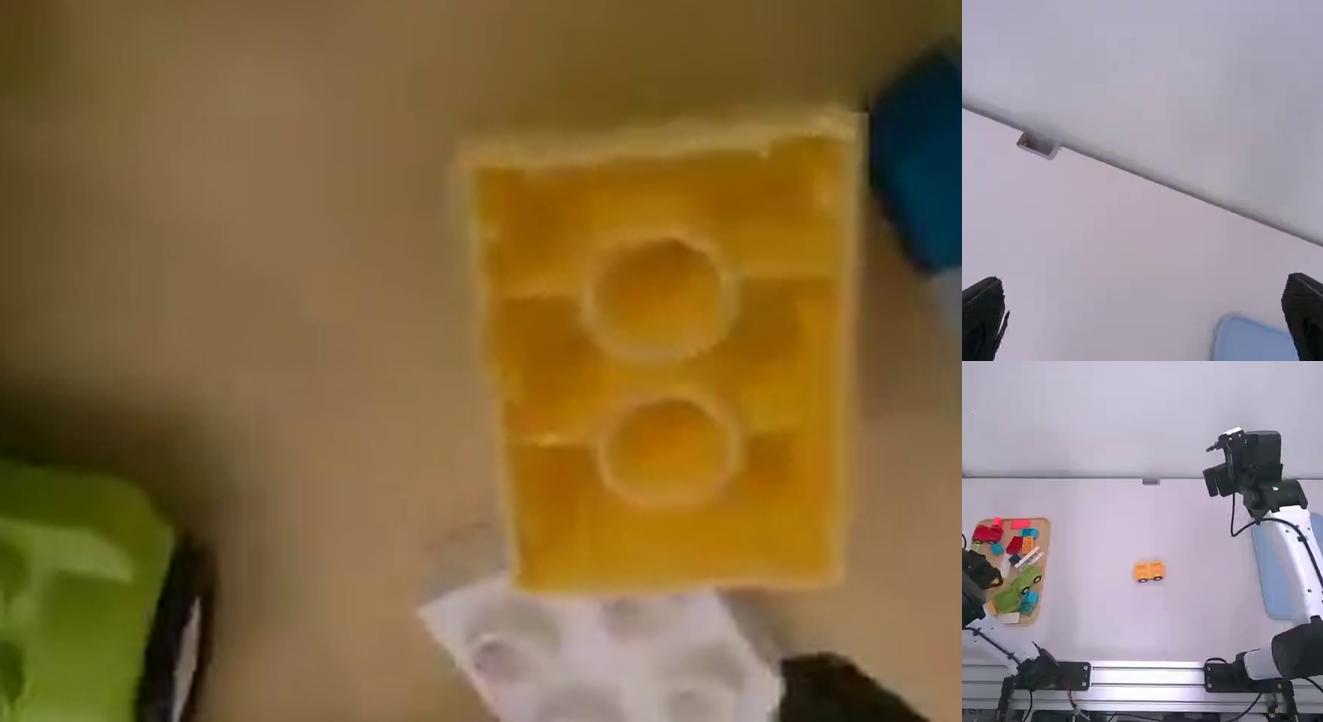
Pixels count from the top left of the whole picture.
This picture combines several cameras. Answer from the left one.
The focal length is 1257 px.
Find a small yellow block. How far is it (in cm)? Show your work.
Pixel: (662, 357)
Edge pixels: (491, 376), (855, 345)
Size in the image = √((855 - 491)² + (376 - 345)²) = 365 px
True size ≈ 3.3 cm
Distance from the camera = focal length · true size / size in the image = 1257 · 3.3 / 365 = 11.4 cm
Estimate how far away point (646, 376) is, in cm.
11.9
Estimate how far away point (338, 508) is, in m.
0.156
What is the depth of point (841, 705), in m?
0.083
